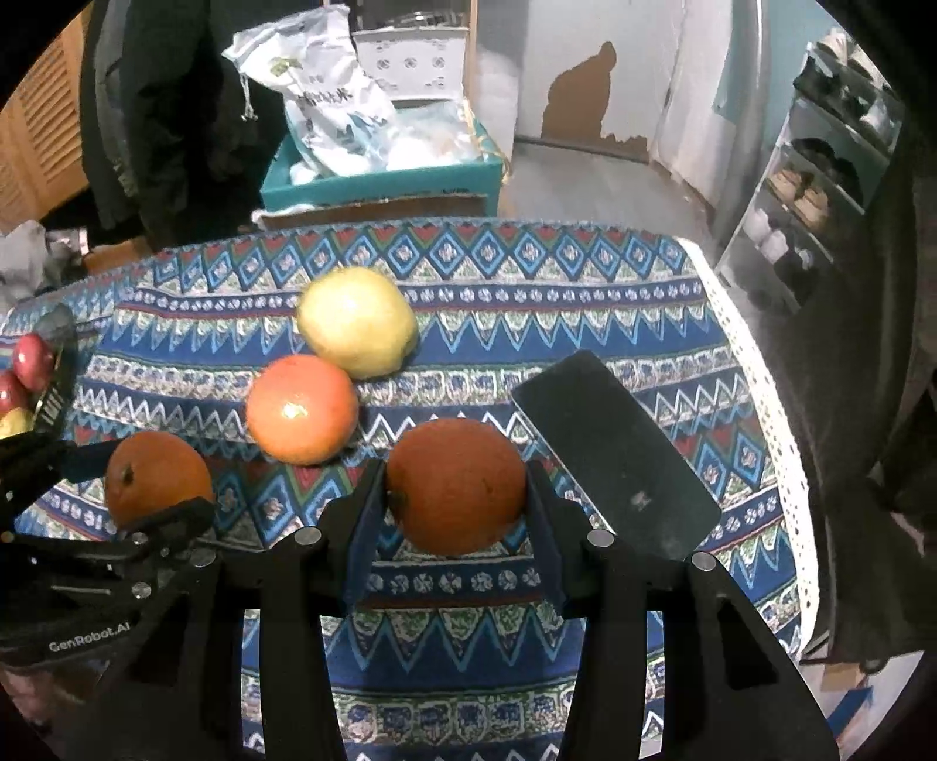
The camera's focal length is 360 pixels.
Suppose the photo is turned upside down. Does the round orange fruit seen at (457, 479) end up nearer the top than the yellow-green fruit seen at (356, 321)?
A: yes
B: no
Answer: A
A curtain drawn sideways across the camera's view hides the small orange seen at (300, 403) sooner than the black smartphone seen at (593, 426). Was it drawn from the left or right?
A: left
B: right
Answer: A
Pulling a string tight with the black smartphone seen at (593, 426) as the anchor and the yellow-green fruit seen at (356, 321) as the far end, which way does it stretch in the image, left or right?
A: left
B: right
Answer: A
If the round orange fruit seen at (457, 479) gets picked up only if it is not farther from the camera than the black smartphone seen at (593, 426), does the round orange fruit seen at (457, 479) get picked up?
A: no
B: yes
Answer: B
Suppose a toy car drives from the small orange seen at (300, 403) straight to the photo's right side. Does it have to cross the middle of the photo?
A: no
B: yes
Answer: B
